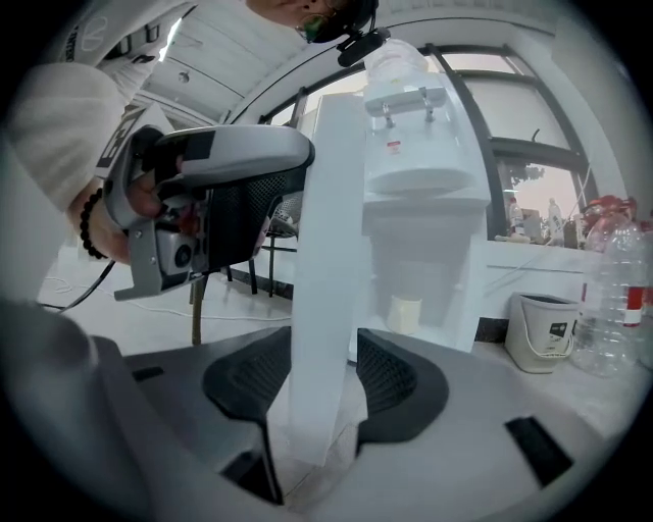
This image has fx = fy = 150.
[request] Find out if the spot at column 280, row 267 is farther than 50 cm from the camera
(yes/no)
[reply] yes
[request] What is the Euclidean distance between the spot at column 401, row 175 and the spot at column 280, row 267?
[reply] about 88.4 cm
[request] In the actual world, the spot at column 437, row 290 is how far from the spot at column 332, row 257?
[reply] about 34.5 cm
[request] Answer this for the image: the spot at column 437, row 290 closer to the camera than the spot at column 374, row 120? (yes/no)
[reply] yes
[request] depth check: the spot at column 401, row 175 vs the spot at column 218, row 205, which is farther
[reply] the spot at column 401, row 175
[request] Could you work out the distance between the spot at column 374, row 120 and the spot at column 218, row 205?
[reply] about 49.3 cm
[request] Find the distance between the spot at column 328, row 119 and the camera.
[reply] about 9.5 cm
